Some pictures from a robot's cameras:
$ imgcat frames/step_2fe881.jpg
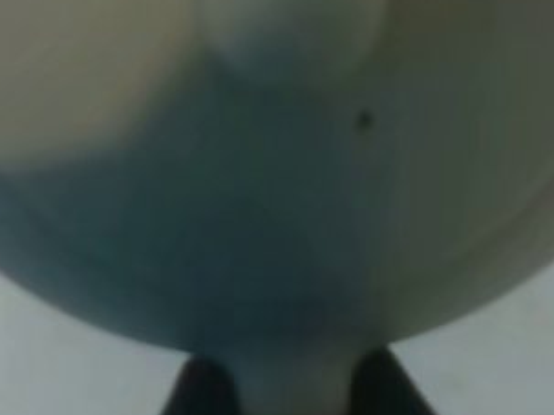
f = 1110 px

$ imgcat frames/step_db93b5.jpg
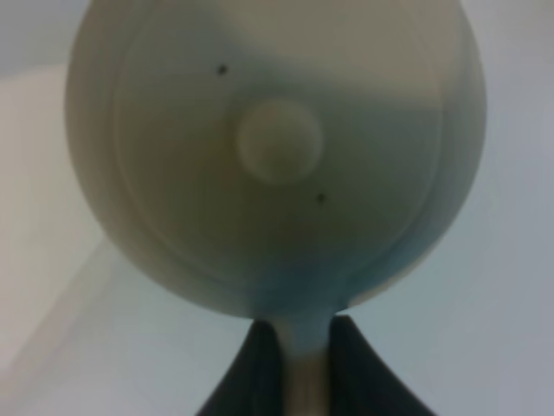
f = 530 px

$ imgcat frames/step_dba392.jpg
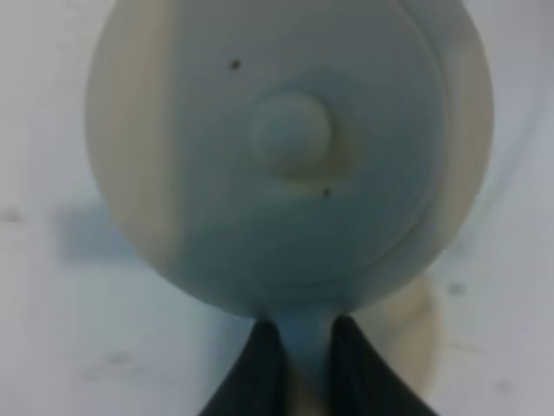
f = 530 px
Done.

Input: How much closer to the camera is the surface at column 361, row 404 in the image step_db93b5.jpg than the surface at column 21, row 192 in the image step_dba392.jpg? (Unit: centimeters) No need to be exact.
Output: 10 centimeters
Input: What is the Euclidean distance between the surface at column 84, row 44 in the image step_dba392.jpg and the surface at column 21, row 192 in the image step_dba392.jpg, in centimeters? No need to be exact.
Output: 6 centimeters
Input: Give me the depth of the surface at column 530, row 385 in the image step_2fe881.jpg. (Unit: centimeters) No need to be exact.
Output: 18 centimeters
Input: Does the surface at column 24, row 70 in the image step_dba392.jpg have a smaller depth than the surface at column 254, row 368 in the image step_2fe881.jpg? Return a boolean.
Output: False
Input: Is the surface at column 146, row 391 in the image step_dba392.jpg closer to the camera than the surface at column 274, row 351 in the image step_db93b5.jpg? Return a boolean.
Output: False
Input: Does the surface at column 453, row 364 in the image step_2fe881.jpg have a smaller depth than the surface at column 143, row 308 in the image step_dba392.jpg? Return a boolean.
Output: True
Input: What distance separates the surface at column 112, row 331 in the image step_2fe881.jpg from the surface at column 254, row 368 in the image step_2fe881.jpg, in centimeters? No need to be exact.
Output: 5 centimeters
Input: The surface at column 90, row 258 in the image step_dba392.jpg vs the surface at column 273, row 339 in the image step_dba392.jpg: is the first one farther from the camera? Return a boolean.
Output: True
